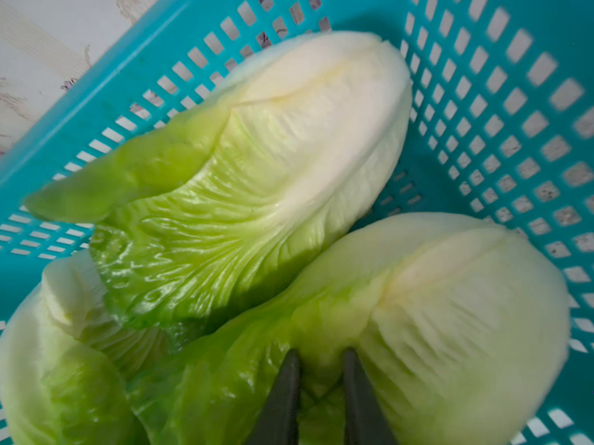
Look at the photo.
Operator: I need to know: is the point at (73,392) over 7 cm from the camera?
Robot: yes
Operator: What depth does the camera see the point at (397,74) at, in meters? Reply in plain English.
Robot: Seen from the camera, the point at (397,74) lies at a depth of 0.107 m.
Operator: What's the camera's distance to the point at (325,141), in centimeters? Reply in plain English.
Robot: The estimated depth of the point at (325,141) from the camera is 10.8 cm.
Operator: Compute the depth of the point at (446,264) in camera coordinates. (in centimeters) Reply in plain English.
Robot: From where the picture was taken, the point at (446,264) is about 8.8 cm away.
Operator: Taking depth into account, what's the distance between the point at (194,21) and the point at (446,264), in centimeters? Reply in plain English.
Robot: As the crow flies, the point at (194,21) to the point at (446,264) is 15.0 cm.
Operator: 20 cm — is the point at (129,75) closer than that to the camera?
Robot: yes
